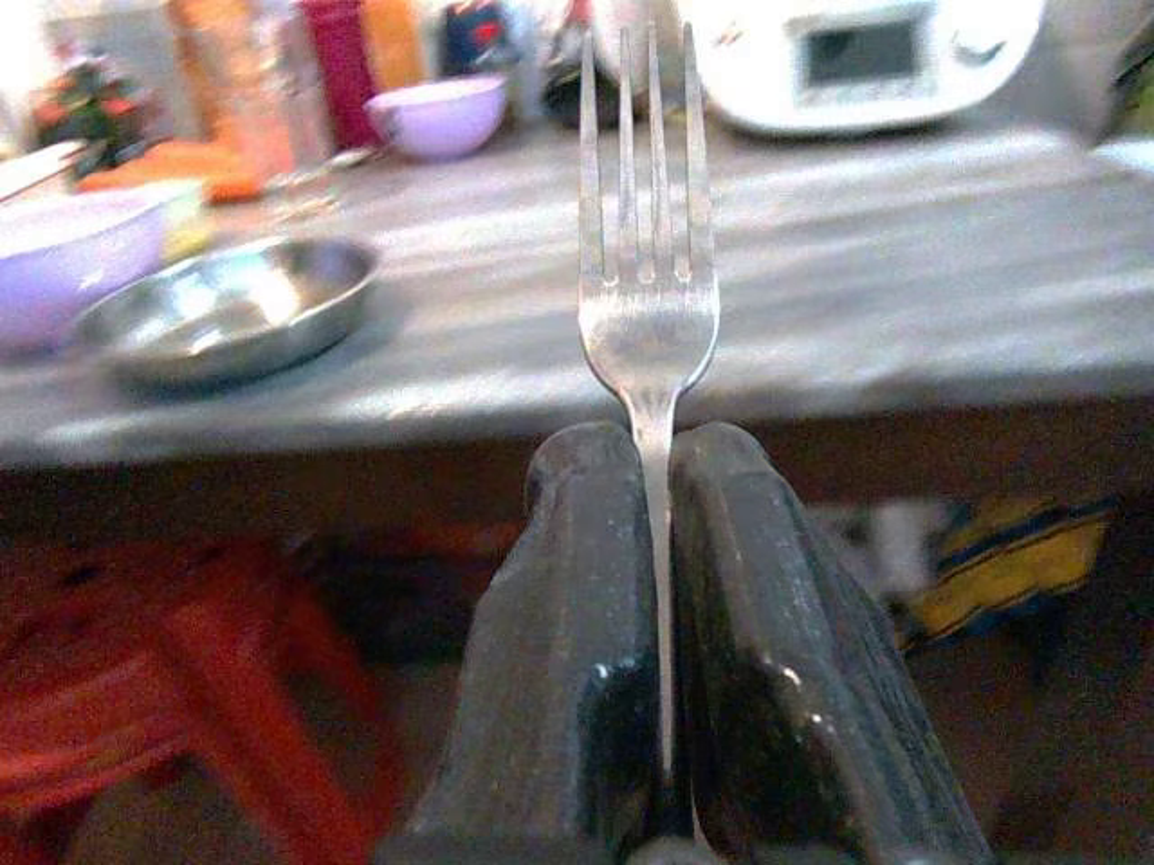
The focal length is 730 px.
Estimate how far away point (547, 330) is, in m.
0.37
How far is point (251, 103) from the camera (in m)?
0.59
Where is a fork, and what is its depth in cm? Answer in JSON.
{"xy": [646, 316], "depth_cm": 11.9}
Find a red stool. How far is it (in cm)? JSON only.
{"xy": [146, 653], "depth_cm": 58.4}
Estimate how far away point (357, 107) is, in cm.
81.5
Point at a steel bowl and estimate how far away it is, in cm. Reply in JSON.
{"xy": [246, 310], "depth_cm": 41.8}
